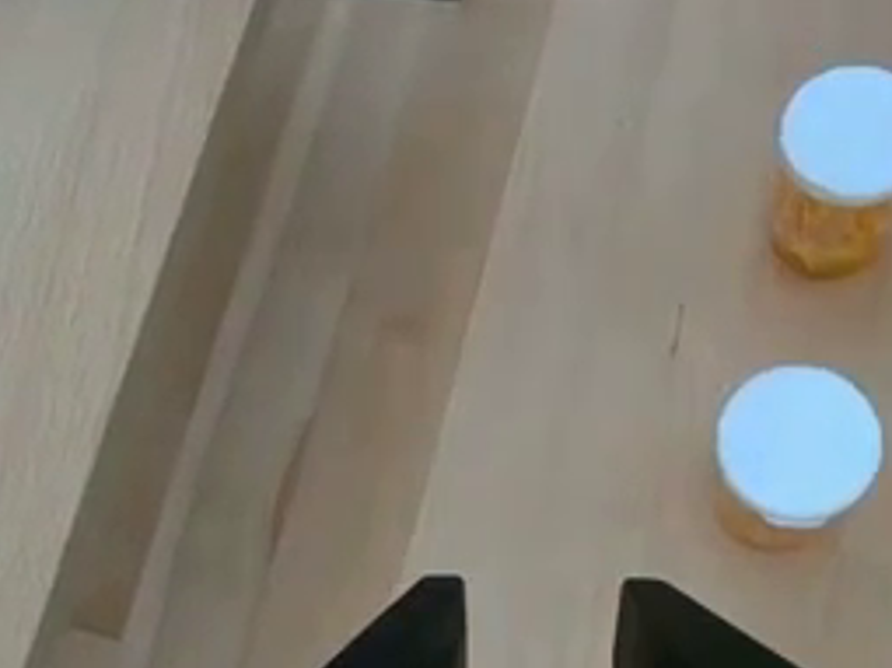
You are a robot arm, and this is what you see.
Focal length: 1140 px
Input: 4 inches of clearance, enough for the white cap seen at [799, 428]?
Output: yes
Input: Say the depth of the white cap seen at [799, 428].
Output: Depth: 32.1 centimeters.
